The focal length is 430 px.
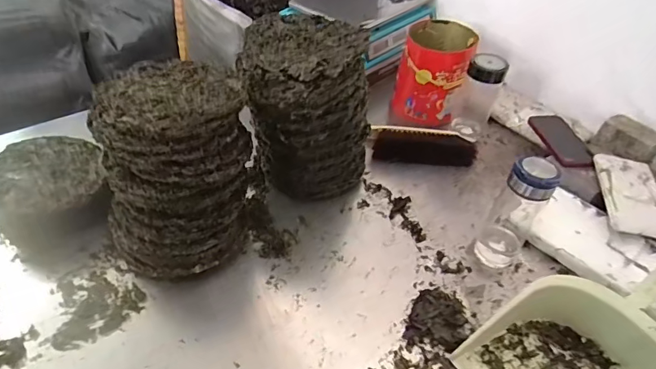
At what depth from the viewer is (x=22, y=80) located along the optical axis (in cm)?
136.9

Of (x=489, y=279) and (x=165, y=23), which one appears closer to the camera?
(x=489, y=279)

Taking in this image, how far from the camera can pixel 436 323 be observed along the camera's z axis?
25.84 inches

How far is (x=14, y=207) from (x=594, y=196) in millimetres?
1067

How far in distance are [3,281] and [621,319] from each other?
914 mm

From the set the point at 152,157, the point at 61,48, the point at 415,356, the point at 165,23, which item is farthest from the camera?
the point at 165,23

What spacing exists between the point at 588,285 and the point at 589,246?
19.4cm

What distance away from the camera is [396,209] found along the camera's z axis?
852 millimetres

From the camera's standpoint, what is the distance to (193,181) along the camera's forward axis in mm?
590

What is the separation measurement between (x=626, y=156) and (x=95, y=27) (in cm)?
160.6

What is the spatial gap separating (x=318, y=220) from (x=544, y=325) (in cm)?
40.6

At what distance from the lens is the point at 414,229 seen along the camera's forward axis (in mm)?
816

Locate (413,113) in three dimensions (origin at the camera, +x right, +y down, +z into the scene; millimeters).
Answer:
(212, -177, 1097)

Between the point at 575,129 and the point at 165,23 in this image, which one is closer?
the point at 575,129

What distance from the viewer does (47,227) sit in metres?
0.658

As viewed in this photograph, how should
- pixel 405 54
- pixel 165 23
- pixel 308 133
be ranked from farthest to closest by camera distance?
pixel 165 23 > pixel 405 54 > pixel 308 133

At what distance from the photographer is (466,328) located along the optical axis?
665 mm

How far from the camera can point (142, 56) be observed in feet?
5.021

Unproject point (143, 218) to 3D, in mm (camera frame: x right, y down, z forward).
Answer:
(-274, 51, 627)

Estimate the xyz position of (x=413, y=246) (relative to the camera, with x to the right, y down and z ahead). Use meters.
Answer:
(0.153, 0.114, 0.786)

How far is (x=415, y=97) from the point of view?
1.063m

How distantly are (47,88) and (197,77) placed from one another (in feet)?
3.613

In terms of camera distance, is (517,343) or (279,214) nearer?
(517,343)
